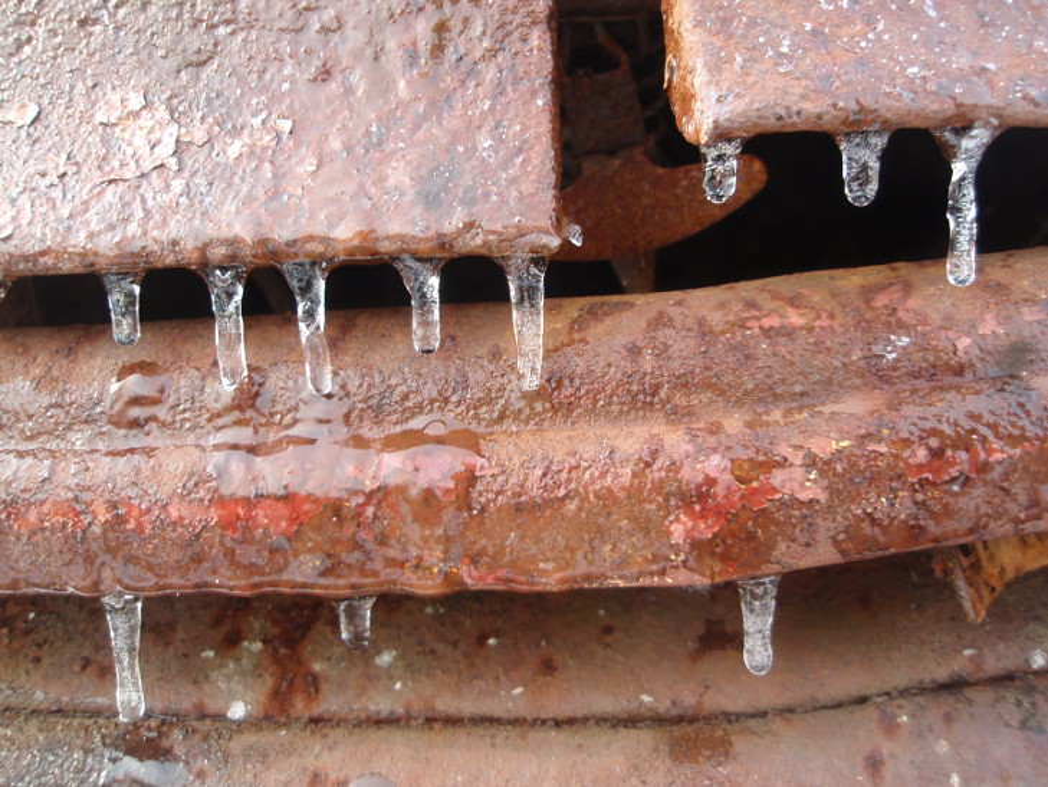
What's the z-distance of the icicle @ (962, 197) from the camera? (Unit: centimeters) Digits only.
24.7
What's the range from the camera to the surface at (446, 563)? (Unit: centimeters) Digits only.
24.9
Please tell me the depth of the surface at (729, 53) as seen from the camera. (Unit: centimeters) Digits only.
22.8
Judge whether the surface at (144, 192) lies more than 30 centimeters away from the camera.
no
